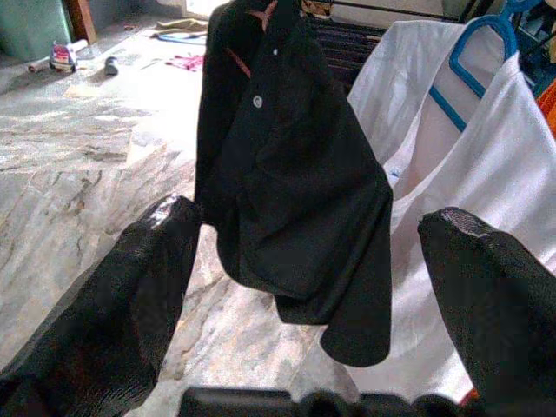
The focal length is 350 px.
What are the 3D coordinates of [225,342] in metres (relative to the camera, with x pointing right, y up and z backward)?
(-0.129, -0.335, -0.852)

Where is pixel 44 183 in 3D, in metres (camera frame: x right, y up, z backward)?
(-0.799, 0.069, -1.199)

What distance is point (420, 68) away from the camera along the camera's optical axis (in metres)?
0.412

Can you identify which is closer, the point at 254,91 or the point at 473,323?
the point at 473,323

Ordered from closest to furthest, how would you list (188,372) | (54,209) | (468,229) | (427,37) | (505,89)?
(468,229) < (505,89) < (427,37) < (188,372) < (54,209)

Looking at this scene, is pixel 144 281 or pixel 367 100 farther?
pixel 367 100

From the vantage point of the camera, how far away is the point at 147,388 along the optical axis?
0.071m

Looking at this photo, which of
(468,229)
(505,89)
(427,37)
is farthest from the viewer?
(427,37)

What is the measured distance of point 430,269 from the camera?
0.324 ft

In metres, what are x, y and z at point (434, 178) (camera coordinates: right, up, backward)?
(0.157, 0.026, -0.355)

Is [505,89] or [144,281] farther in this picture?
[505,89]

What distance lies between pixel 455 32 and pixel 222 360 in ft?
2.542

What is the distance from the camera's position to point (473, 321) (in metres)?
0.079

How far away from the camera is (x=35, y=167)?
1.260 meters

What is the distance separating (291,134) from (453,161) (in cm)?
16.0

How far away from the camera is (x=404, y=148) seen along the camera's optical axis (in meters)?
0.431

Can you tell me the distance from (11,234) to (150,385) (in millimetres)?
1220

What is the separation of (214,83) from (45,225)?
37.11 inches

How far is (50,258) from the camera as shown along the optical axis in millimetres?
982

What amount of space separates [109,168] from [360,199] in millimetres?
1192

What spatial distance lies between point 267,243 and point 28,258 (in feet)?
2.975

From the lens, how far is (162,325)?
0.075 meters

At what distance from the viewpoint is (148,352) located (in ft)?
0.231
